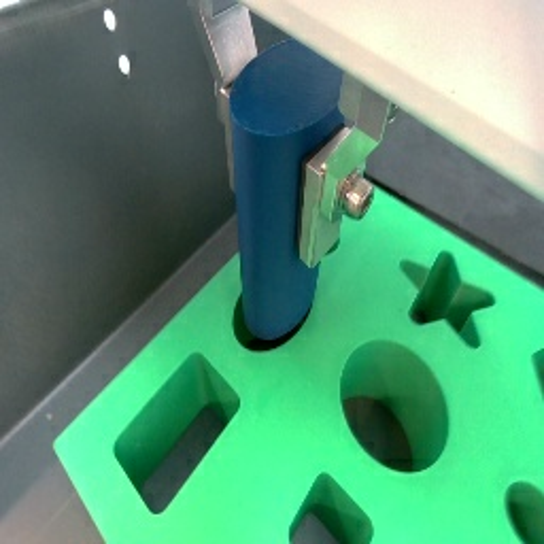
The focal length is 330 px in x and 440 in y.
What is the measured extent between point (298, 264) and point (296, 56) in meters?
0.07

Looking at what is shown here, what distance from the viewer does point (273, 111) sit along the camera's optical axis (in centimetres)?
11.3

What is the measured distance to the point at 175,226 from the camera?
26.0 cm

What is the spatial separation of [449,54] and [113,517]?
6.35 inches

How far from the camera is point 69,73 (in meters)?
0.18

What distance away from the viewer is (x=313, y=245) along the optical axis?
0.13 meters

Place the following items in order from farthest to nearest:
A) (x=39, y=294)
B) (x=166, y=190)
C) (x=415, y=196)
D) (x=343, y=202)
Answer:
1. (x=415, y=196)
2. (x=166, y=190)
3. (x=39, y=294)
4. (x=343, y=202)

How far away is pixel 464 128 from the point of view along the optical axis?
2.55 inches

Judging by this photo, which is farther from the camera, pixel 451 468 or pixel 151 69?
pixel 151 69

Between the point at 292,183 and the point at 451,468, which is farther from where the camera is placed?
the point at 451,468

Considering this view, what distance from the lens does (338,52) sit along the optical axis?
0.08 meters

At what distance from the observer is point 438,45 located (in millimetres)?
63

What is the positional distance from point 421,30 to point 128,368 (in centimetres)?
16.3

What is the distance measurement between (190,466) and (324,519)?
78 millimetres

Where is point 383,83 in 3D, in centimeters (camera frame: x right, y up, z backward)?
(2.6, 3.1, -7.3)

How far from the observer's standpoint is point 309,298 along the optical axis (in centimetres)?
17.9

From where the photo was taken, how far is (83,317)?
8.65 inches

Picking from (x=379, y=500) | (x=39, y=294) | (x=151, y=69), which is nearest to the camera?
(x=379, y=500)

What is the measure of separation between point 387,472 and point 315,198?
97mm

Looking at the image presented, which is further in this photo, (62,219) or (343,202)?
(62,219)

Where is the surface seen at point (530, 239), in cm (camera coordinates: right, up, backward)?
(21.8, 2.0, -27.1)

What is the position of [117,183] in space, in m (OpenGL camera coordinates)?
(-0.098, 0.044, -0.219)

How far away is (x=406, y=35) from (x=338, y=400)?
0.13 metres
